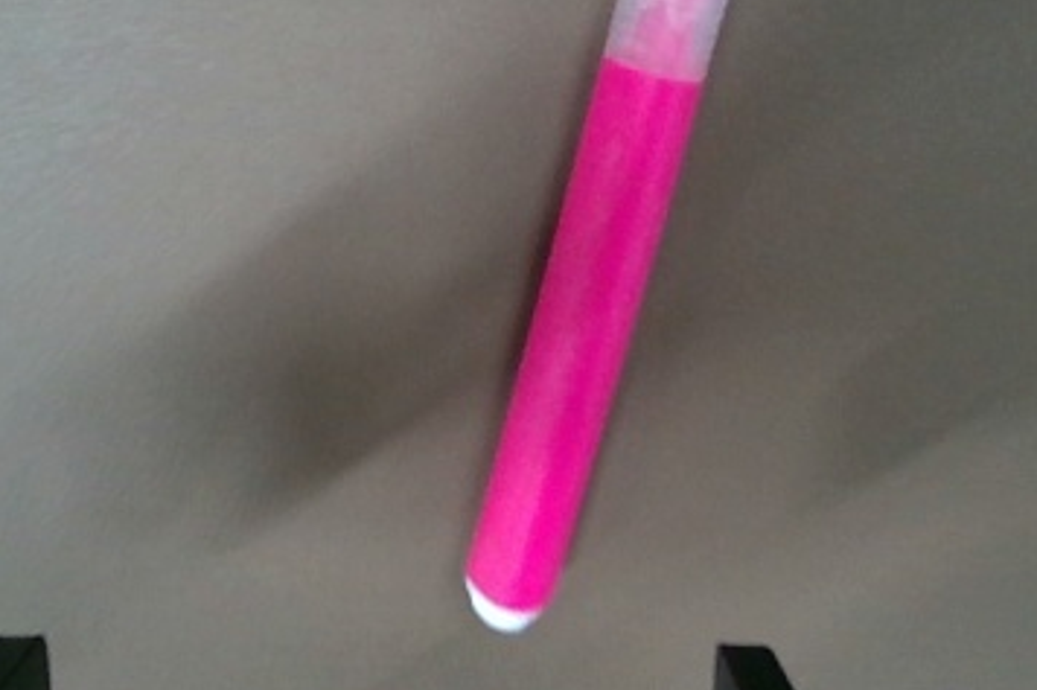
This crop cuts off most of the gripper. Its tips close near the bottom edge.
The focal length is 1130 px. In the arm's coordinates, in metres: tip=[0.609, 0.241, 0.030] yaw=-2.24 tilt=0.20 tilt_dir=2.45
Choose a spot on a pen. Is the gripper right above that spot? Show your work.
Pen: at (604, 324)
Where the gripper would land: (404, 533)
Error right in the image ≈ 0.034 m
Error up in the image ≈ 0.043 m
Image right, in the arm's axes = (cos(yaw), sin(yaw)) = (cos(-2.24), sin(-2.24)) = (-0.620, -0.784)
Image up, in the arm's axes = (-sin(yaw), cos(yaw)) = (0.784, -0.620)
Move = error right * image right + error up * image up = 0.034 * (-0.620, -0.784) + 0.043 * (0.784, -0.620) = (0.013, -0.053) m
Goal = tip + move = (0.609, 0.241) + (0.013, -0.053) = (0.622, 0.188) m
Length of the move = sqrt(0.013^2 + (-0.053)^2) = 0.055 m
Lined up (within 0.02 m)? 0.055 >= 0.02, so no
